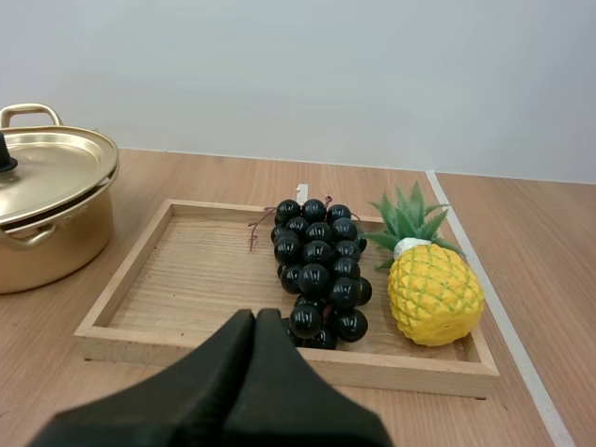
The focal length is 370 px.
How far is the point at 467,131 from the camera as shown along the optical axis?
446 mm

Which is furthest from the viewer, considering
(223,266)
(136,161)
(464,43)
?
(136,161)

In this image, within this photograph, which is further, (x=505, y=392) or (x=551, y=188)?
(x=551, y=188)

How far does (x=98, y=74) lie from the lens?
431mm

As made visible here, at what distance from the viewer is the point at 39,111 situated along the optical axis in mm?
355

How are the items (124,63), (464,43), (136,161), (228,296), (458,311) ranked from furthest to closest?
(136,161), (124,63), (464,43), (228,296), (458,311)

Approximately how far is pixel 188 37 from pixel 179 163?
0.145 metres

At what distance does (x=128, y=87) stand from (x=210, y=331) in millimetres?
337

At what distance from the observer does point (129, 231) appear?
345mm

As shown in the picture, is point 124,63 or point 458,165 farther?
point 458,165

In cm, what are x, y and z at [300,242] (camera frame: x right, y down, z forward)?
(0.2, 1.4, 26.8)

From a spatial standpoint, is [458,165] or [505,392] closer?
[505,392]

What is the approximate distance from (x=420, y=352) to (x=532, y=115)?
0.346 m

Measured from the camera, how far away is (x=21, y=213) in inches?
9.20

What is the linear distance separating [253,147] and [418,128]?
208 mm

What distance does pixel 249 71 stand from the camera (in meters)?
0.420

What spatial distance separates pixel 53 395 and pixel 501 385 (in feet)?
0.922

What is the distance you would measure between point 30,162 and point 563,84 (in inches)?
21.15

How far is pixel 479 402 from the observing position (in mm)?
227

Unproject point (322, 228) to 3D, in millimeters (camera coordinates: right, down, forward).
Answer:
(18, 4, 272)

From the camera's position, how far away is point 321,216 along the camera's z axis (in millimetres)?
306

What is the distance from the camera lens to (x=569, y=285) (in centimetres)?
31.8

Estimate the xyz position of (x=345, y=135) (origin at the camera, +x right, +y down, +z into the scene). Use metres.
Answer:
(0.059, -0.110, 0.460)
